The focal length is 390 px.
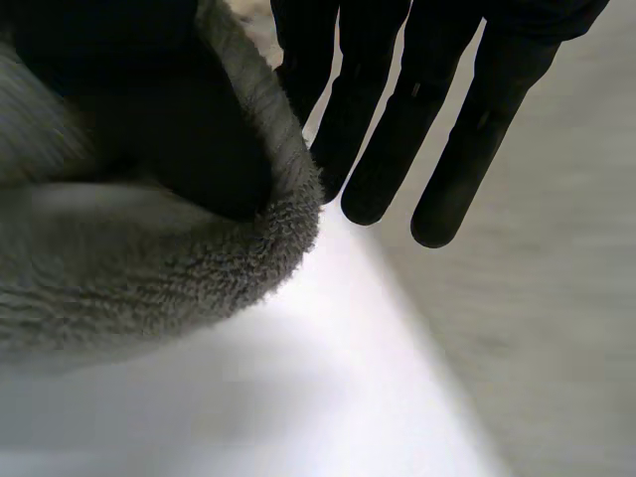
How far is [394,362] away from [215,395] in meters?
0.229

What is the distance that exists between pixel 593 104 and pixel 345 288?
37.1cm

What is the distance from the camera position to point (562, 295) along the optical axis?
0.432 meters

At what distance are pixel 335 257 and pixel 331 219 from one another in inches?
3.53

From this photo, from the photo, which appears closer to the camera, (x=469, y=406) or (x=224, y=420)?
(x=224, y=420)

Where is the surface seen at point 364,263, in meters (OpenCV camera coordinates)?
(0.063, 0.036, 0.499)

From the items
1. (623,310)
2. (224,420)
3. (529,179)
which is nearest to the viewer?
(224,420)

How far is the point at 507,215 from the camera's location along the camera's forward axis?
1.601ft

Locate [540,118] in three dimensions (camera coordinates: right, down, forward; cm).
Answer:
(28.6, -14.8, 49.3)

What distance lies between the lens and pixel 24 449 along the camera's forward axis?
123 millimetres

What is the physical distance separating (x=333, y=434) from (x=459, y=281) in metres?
0.323

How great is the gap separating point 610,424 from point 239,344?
0.389 m

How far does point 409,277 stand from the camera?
545 mm

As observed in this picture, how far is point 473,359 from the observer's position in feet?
1.545

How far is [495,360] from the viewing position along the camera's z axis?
1.496 ft

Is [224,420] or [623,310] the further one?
[623,310]

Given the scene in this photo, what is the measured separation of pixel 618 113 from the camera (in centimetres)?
44.3

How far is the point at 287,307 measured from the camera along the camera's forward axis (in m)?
0.290

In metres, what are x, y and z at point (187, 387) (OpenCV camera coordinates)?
(-0.059, 0.071, 0.181)

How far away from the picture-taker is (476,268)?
494 millimetres

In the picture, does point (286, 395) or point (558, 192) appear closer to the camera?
point (286, 395)

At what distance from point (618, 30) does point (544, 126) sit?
0.439 feet

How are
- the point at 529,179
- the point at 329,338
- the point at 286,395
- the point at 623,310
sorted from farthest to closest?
the point at 529,179 > the point at 623,310 > the point at 329,338 > the point at 286,395
